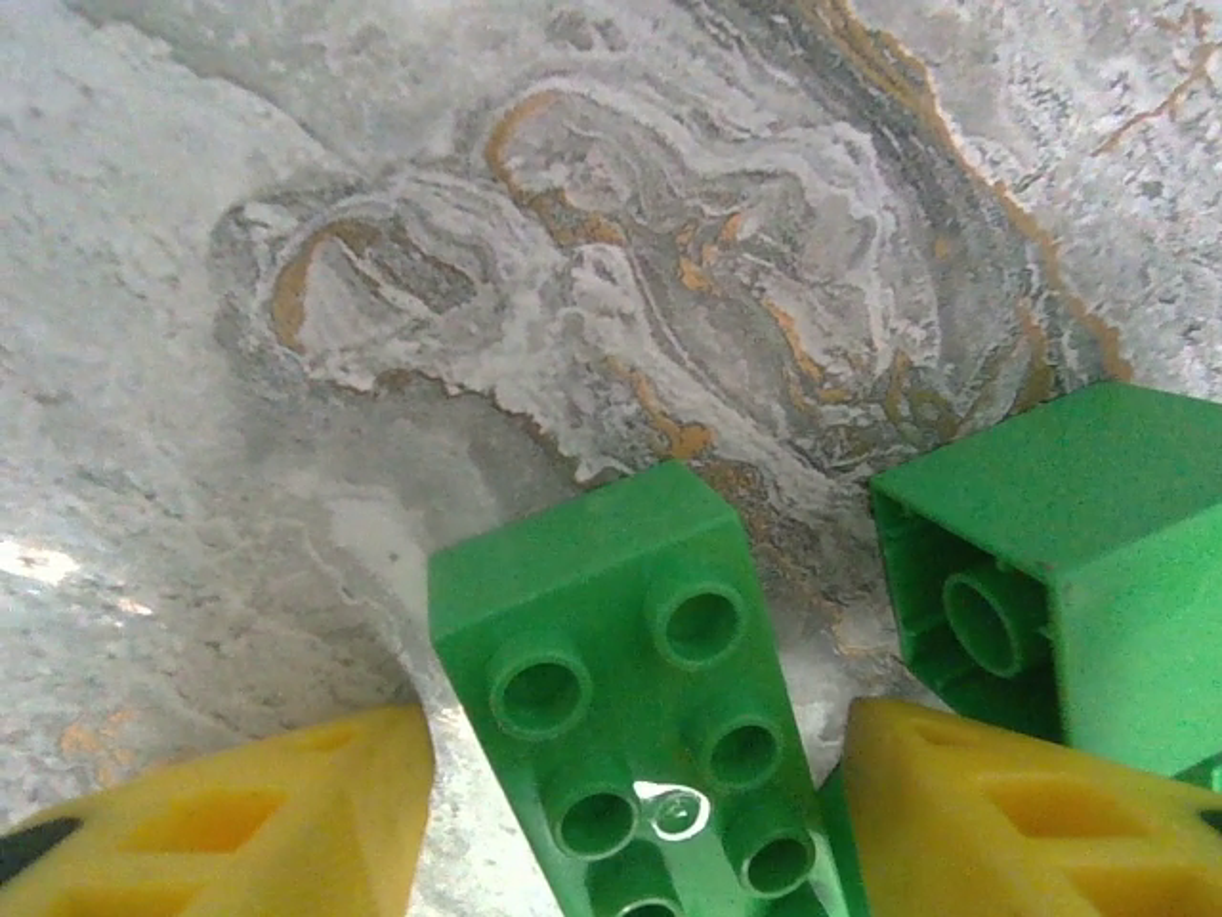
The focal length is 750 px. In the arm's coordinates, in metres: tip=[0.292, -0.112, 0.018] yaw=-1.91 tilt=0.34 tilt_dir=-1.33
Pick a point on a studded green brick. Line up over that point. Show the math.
Studded green brick: at (621, 688)
Where the gripper would land: (630, 741)
Offset right in the image: about -0.005 m
Offset up in the image: about 0.016 m
Image right, in the arm's axes = (cos(yaw), sin(yaw)) = (cos(-1.91), sin(-1.91)) = (-0.333, -0.943)
Image up, in the arm's axes = (-sin(yaw), cos(yaw)) = (0.943, -0.333)
Move = offset right * image right + offset up * image up = -0.005 * (-0.333, -0.943) + 0.016 * (0.943, -0.333) = (0.017, -0.001) m
Goal = tip + move = (0.292, -0.112) + (0.017, -0.001) = (0.309, -0.113) m
Length of the move = sqrt(0.017^2 + (-0.001)^2) = 0.017 m
Lined up before the move (within 0.02 m)? 0.017 < 0.02, so yes
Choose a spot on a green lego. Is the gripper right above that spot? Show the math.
Green lego: at (611, 650)
Where the gripper would land: (630, 741)
Offset right in the image: about -0.005 m
Offset up in the image: about 0.021 m
Image right, in the arm's axes = (cos(yaw), sin(yaw)) = (cos(-1.91), sin(-1.91)) = (-0.333, -0.943)
Image up, in the arm's axes = (-sin(yaw), cos(yaw)) = (0.943, -0.333)
Move = offset right * image right + offset up * image up = -0.005 * (-0.333, -0.943) + 0.021 * (0.943, -0.333) = (0.021, -0.002) m
Goal = tip + move = (0.292, -0.112) + (0.021, -0.002) = (0.313, -0.114) m
Length of the move = sqrt(0.021^2 + (-0.002)^2) = 0.021 m
Lined up (within 0.02 m)? 0.021 >= 0.02, so no
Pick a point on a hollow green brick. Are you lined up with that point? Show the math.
Hollow green brick: at (1089, 554)
Where the gripper would land: (630, 741)
Offset right in the image: about 0.038 m
Offset up in the image: about 0.031 m
Image right, in the arm's axes = (cos(yaw), sin(yaw)) = (cos(-1.91), sin(-1.91)) = (-0.333, -0.943)
Image up, in the arm's axes = (-sin(yaw), cos(yaw)) = (0.943, -0.333)
Move = offset right * image right + offset up * image up = 0.038 * (-0.333, -0.943) + 0.031 * (0.943, -0.333) = (0.017, -0.046) m
Goal = tip + move = (0.292, -0.112) + (0.017, -0.046) = (0.309, -0.158) m
Length of the move = sqrt(0.017^2 + (-0.046)^2) = 0.049 m
Lined up (within 0.02 m)? 0.049 >= 0.02, so no
